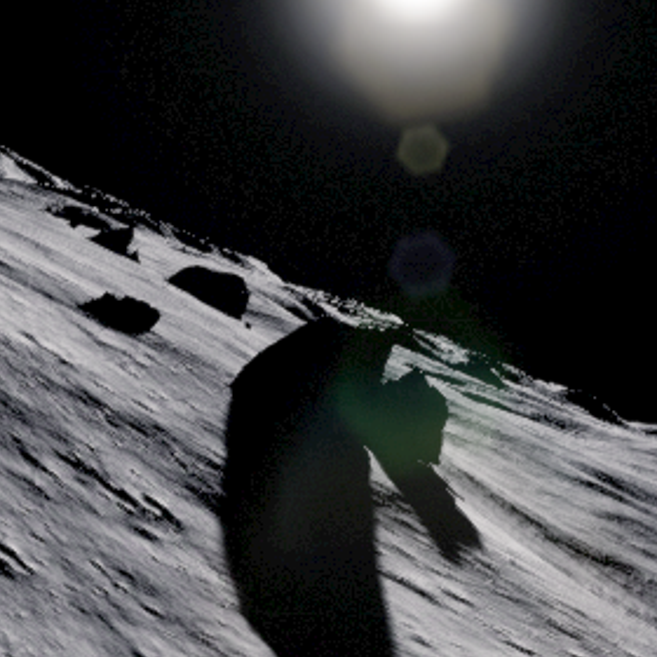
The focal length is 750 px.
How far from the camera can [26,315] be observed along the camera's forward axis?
31.0m

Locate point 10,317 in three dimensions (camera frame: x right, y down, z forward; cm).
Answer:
(-1126, -68, 2924)

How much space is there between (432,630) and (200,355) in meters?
25.7

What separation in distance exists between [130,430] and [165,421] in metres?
3.22

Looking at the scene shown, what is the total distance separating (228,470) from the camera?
2646 centimetres

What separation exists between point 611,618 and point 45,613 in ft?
89.8

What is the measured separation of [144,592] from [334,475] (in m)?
17.8

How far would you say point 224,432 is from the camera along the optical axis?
30651 mm

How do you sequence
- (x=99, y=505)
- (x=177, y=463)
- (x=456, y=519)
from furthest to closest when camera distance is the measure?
(x=456, y=519), (x=177, y=463), (x=99, y=505)

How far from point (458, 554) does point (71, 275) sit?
31331 mm

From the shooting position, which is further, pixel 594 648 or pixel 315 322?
pixel 315 322

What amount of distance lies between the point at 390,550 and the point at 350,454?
1198 cm

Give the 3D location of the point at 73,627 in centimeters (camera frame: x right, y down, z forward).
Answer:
(-398, 468, 1390)

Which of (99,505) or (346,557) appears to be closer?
(99,505)

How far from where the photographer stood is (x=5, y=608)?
13309 mm

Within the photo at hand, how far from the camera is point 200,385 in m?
36.1

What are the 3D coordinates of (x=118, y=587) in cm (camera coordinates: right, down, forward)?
(-378, 467, 1582)

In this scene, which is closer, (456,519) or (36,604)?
(36,604)

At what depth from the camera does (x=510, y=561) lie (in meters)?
34.5

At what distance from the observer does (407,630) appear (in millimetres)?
21105

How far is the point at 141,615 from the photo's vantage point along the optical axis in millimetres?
15377

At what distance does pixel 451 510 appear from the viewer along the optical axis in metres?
40.2

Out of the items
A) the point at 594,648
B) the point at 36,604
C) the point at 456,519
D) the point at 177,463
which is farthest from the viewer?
the point at 456,519
